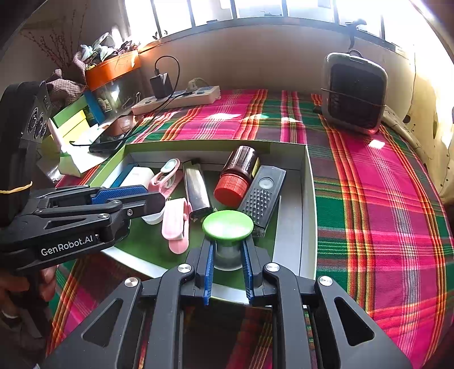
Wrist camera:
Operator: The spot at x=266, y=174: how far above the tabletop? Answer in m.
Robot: About 0.025 m.
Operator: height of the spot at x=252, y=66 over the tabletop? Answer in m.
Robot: About 0.061 m.
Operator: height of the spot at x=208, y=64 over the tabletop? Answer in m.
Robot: About 0.076 m.
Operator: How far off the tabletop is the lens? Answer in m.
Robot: About 0.133 m.
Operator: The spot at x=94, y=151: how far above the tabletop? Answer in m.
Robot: About 0.020 m.
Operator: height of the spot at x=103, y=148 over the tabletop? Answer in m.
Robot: About 0.019 m.
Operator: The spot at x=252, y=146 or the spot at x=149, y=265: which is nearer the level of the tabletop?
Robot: The spot at x=149, y=265.
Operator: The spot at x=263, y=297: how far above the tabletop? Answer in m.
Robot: About 0.053 m.
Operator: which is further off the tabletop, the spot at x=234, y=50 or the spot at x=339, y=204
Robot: The spot at x=234, y=50.
